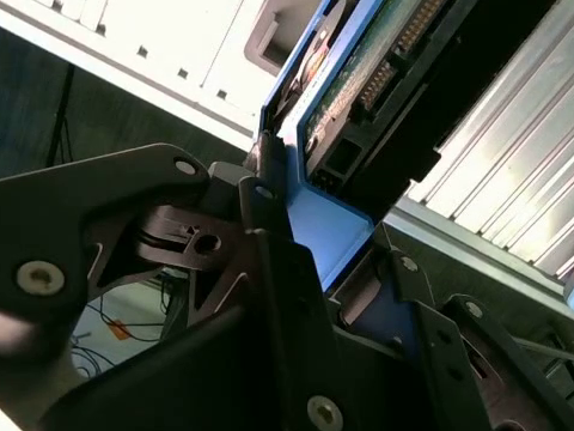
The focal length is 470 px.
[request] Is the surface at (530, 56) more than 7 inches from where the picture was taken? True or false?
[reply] True
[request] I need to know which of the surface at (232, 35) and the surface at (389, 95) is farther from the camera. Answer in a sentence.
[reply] The surface at (232, 35) is further away.
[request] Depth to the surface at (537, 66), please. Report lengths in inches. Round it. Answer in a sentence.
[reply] The depth is 17 inches.
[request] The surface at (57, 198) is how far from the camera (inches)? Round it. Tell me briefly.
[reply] Somewhere near 3 inches.
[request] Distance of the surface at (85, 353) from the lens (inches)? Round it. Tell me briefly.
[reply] 61 inches, roughly.
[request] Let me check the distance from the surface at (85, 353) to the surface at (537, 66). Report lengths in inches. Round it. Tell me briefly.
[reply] Approximately 62 inches.
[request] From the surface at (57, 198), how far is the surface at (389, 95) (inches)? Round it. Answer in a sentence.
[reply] That's roughly 3 inches.
